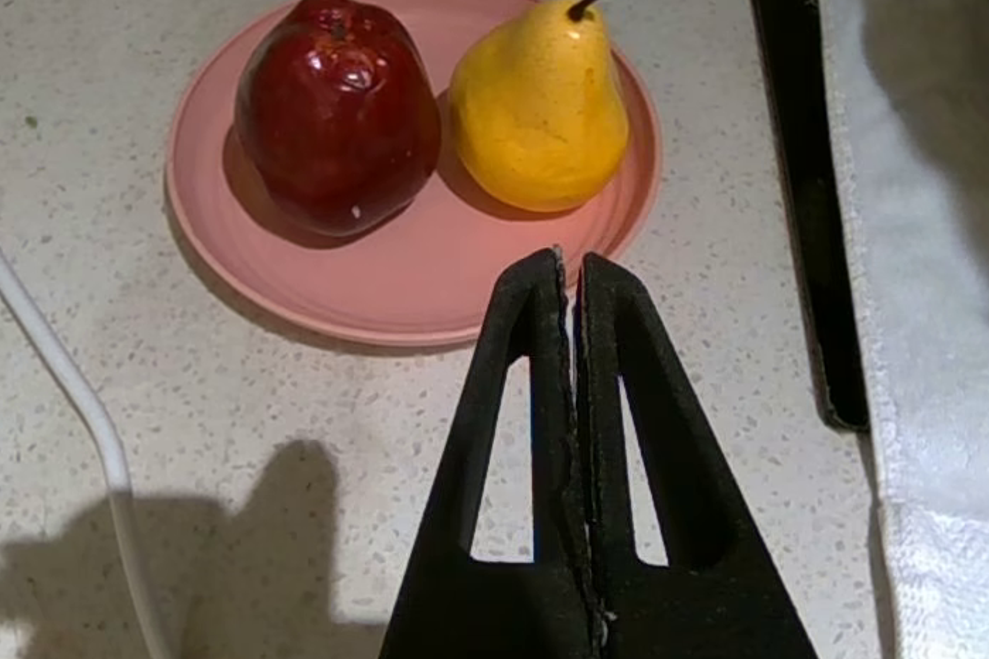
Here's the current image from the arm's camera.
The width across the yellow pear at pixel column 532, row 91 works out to 0.064 meters.
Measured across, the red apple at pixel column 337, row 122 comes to 0.070 meters.
